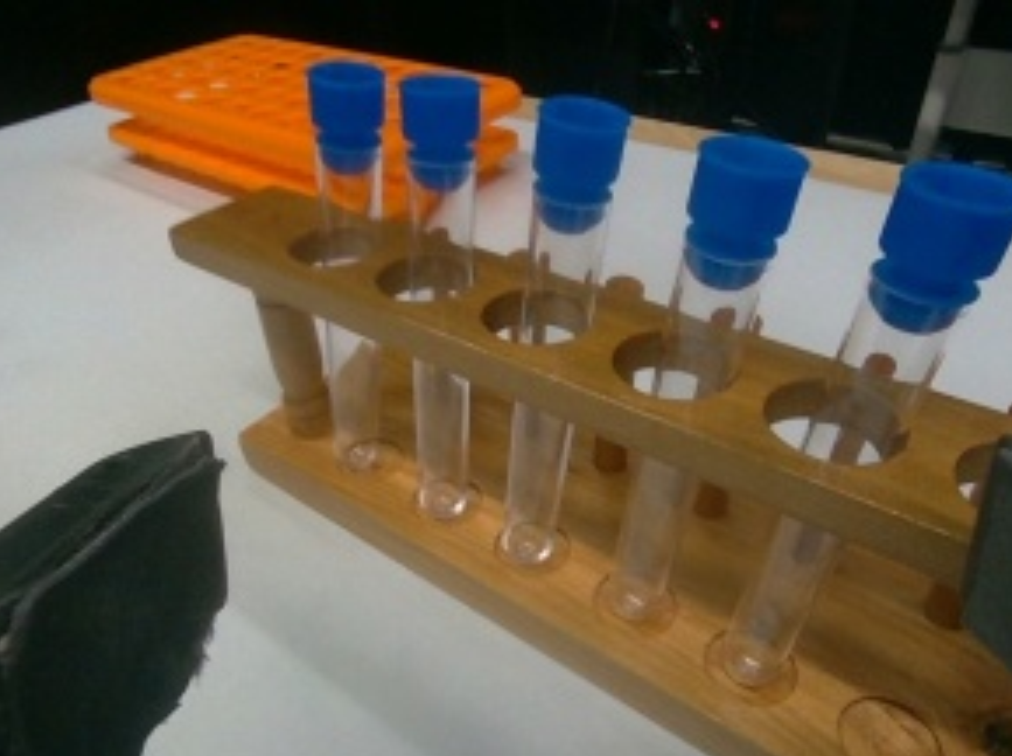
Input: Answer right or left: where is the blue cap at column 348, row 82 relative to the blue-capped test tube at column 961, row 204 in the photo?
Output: Left
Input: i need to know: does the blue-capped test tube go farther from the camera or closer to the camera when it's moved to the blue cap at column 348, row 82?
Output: Farther
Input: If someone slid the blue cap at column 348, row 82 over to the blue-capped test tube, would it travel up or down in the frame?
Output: Down
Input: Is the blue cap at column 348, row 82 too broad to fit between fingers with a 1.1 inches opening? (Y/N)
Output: N
